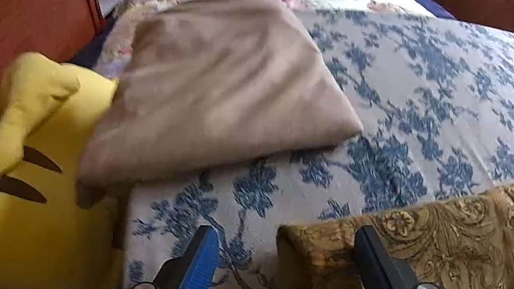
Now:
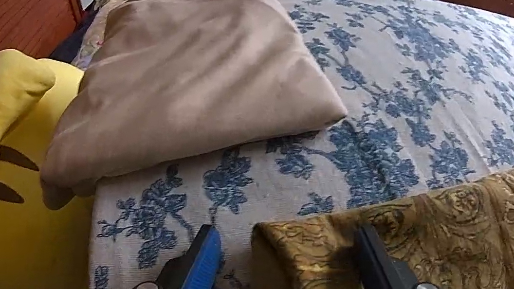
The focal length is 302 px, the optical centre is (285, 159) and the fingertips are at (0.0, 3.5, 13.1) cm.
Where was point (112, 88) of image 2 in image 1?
[147, 99]
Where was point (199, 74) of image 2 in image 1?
[230, 89]
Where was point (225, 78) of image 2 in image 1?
[253, 94]
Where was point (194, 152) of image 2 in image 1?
[226, 161]
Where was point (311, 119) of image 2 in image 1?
[331, 134]
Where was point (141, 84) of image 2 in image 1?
[175, 96]
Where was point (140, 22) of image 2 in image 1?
[171, 38]
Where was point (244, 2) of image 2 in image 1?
[269, 23]
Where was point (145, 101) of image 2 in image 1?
[179, 112]
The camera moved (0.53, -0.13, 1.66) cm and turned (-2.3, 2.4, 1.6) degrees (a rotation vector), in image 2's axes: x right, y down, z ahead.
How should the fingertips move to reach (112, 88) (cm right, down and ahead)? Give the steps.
In image 1: (147, 99)
Lens distortion: too large to triangulate
Estimated depth ≈ 14.7 cm
Right of the camera ≈ -9.8 cm
Down from the camera ≈ -4.0 cm
Offset = (right, down, depth) - fingertips = (-9.8, -4.0, 14.7) - (0.0, 3.5, 13.1) = (-9.8, -7.5, 1.6) cm
If I closed now, would that point be between the fingertips? no
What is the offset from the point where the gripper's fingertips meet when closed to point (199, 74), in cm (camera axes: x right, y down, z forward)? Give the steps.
In image 1: (230, 89)
Lens distortion: too large to triangulate
Estimated depth ≈ 15.5 cm
Right of the camera ≈ -4.7 cm
Down from the camera ≈ -4.7 cm
Offset = (right, down, depth) - fingertips = (-4.7, -4.7, 15.5) - (0.0, 3.5, 13.1) = (-4.7, -8.2, 2.4) cm
If I closed now, would that point be between the fingertips? no
